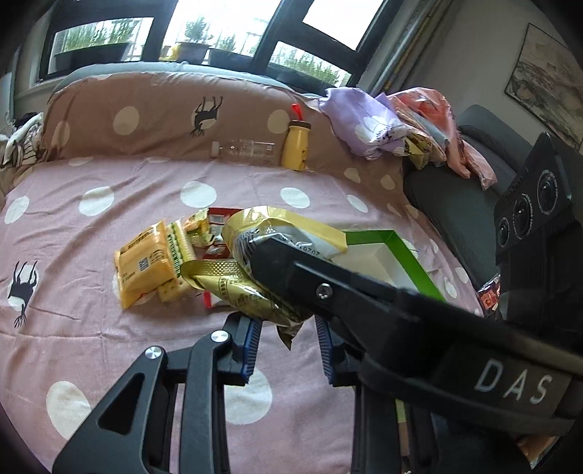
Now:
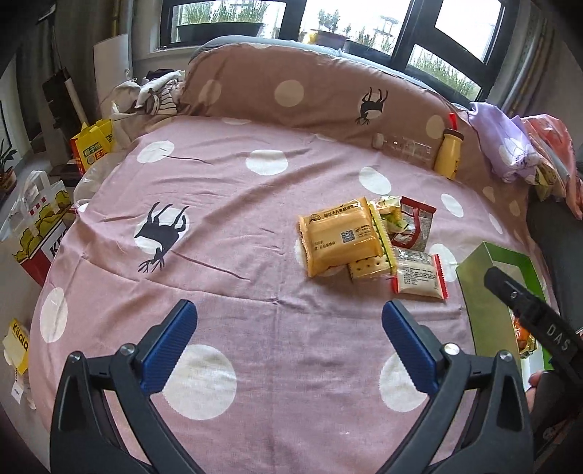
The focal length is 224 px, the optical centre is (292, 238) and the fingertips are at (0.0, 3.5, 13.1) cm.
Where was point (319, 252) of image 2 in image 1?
[125, 284]
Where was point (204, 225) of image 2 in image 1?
[46, 277]
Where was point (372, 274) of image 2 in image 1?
[178, 294]
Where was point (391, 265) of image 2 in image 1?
[189, 283]
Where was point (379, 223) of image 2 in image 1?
[182, 242]
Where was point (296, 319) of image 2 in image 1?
[119, 349]
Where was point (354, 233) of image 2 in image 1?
[148, 260]
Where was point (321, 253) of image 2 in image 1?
[127, 284]
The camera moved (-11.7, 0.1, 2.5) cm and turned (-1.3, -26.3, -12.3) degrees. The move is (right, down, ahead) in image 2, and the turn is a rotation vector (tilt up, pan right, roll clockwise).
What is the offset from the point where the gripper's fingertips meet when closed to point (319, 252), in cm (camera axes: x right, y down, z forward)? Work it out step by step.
Same point in image 1: (125, 284)
Lens distortion: too large to triangulate
Depth ≈ 24.0 cm
Right of the camera = (x - centre x) × depth / focal length = (319 - 292) × 24.0 / 224 = 2.9 cm
Down from the camera = (y - centre y) × depth / focal length = (252 - 238) × 24.0 / 224 = 1.5 cm
Offset = (right, down, depth) - fingertips = (2.9, 1.5, 24.0) - (0.0, 3.5, 13.1) = (2.9, -2.0, 10.9) cm
If I closed now, would that point be between the fingertips? no
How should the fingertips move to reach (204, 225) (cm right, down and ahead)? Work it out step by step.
Same point in image 1: (46, 277)
Lens distortion: too large to triangulate
Depth ≈ 24.7 cm
Right of the camera ≈ -10.2 cm
Down from the camera ≈ -1.5 cm
Offset = (right, down, depth) - fingertips = (-10.2, -1.5, 24.7) - (0.0, 3.5, 13.1) = (-10.2, -5.0, 11.6) cm
If I closed now, would that point be between the fingertips? no
